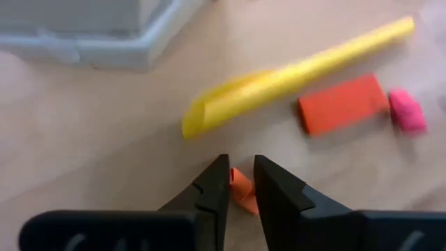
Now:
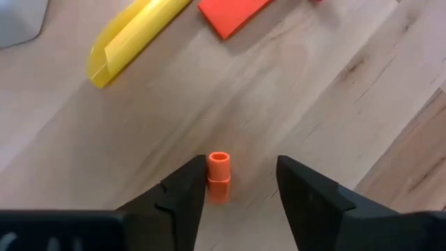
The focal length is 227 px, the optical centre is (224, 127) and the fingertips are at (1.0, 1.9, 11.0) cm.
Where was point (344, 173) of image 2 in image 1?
out of view
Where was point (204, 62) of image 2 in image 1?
[282, 148]
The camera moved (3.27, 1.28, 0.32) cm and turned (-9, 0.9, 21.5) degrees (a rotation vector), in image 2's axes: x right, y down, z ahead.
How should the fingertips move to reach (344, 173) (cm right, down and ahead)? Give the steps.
In image 1: out of view, so can't triangulate
Estimated depth ~ 10.3 cm
Right of the camera = (x - centre x) * depth / focal length = (344 - 224) * 10.3 / 227 = 5.4 cm
Down from the camera = (y - centre y) * depth / focal length = (173 - 127) * 10.3 / 227 = 2.1 cm
From the fingertips = (right, down, depth) - fingertips = (5.4, 2.1, 10.3) - (1.0, 1.9, 11.0) = (4.4, 0.2, -0.7) cm
Would the fingertips close on that exact spot? maybe
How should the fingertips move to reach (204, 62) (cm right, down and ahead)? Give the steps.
In image 1: (282, 148)
Lens distortion: small
Without the rotation = (282, 148) rotated by (9, -0.9, -21.5) degrees = (276, 91)
Disparity in x = 276 - 204 = 72 px
Pixels from centre = 276 - 224 = 52 px
Depth = (focal length * move right - pixels from centre * move ahead) / disparity = (227 * 3.27 - 52 * 0.32) / 72 = (742.29 - 16.64) / 72 = 725.65 / 72 = 10.1 cm
Right of the camera = (x - centre x) * depth / focal length = (204 - 224) * 10.1 / 227 = -0.9 cm
Down from the camera = (y - centre y) * depth / focal length = (62 - 127) * 10.1 / 227 = -2.9 cm
From the fingertips = (right, down, depth) - fingertips = (-0.9, -2.9, 10.1) - (1.0, 1.9, 11.0) = (-1.9, -4.8, -0.9) cm
Would the fingertips close on that exact spot? no
